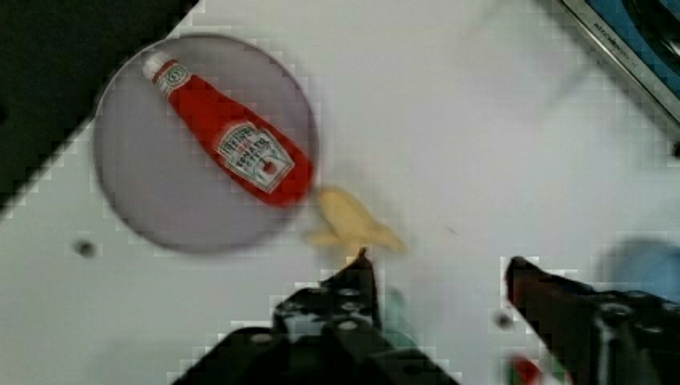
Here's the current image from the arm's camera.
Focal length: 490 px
farther object (the surface at (335, 323) | the white bench at (480, 137)) - The white bench at (480, 137).
estimated depth of the ketchup bottle at (228, 140) - 20.2 inches.
the surface at (493, 175) camera distance - 22.6 inches.
lens-to-surface at (607, 125) distance - 22.8 inches.
depth reading for the surface at (603, 218) - 22.9 inches.
the surface at (255, 178) observed depth - 20.3 inches.
measured depth of the surface at (445, 236) - 22.6 inches.
depth of the surface at (438, 149) - 22.6 inches.
